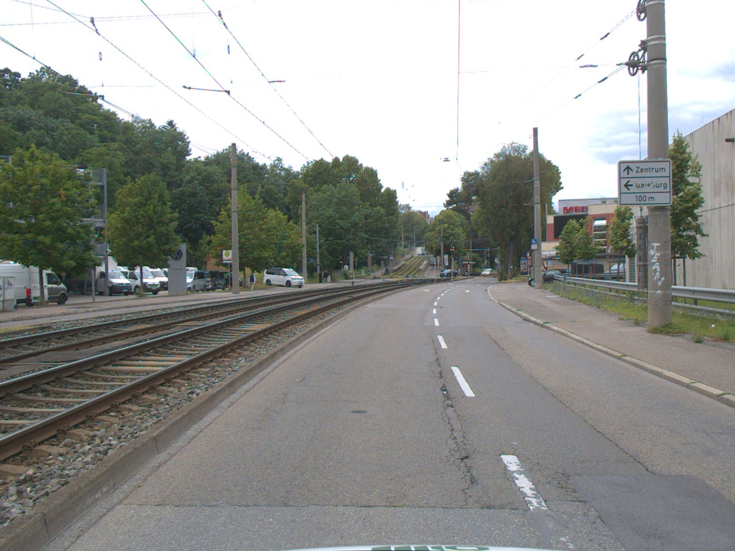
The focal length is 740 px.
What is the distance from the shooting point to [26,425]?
769 centimetres

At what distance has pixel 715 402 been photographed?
8.90 m

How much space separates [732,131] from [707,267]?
20.2 ft

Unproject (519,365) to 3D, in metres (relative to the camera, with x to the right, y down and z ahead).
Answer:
(2.55, 1.44, 12.37)

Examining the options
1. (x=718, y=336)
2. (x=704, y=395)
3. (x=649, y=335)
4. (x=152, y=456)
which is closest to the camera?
(x=152, y=456)

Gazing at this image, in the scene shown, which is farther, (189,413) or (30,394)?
(30,394)

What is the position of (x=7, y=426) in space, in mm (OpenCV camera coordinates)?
(-3665, 1468, 7691)

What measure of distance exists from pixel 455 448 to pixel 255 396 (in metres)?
3.29

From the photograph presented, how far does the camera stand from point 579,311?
82.4 feet

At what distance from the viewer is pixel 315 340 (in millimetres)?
16340

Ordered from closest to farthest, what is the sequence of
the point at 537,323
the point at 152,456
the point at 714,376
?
the point at 152,456 < the point at 714,376 < the point at 537,323

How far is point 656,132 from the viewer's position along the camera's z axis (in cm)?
1693

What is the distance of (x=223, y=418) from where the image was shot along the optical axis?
7.78 metres

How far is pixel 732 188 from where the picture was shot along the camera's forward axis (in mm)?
29902

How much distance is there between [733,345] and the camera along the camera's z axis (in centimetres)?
1379

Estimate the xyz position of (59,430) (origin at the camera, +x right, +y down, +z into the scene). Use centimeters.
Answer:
(-287, 138, 701)

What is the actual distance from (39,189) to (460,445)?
35.1 m

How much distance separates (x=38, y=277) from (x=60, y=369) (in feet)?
109

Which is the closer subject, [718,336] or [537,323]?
[718,336]

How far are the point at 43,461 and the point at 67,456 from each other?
276 mm

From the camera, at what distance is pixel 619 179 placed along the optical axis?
16.7 meters

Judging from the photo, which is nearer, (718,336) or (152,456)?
(152,456)

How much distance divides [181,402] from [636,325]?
1358cm
